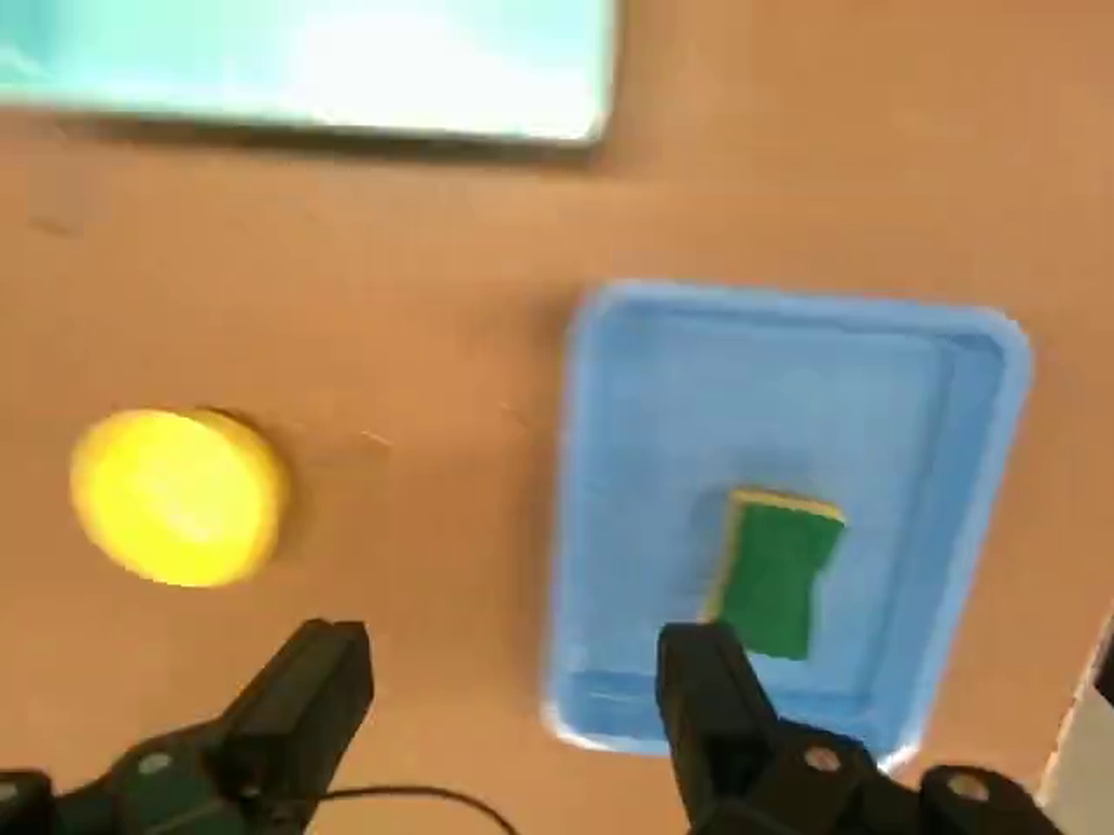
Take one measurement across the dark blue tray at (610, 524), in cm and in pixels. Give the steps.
Real size: about 26.1 cm
Edge pixels: (556, 510), (981, 543)
Size in the image = sqrt((981 - 556)^2 + (543 - 510)^2) = 426 px
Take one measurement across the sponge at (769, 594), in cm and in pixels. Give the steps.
Real size: about 10.6 cm
Edge pixels: (757, 652), (791, 496)
Size in the image = sqrt((791 - 757)^2 + (652 - 496)^2) = 160 px
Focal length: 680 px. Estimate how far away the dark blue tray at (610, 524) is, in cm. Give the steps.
Distance from the camera = focal length * real size / size in the image = 680 * 26.1 / 426 = 41.7 cm
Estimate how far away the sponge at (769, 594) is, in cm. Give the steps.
Distance from the camera = focal length * real size / size in the image = 680 * 10.6 / 160 = 45.0 cm
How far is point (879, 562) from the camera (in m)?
0.450
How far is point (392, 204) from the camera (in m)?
0.398
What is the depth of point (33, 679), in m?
0.525
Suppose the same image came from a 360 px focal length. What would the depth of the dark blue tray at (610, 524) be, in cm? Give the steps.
Distance from the camera = focal length * real size / size in the image = 360 * 26.1 / 426 = 22.1 cm
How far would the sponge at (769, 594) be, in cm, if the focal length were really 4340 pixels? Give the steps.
Distance from the camera = focal length * real size / size in the image = 4340 * 10.6 / 160 = 287.5 cm
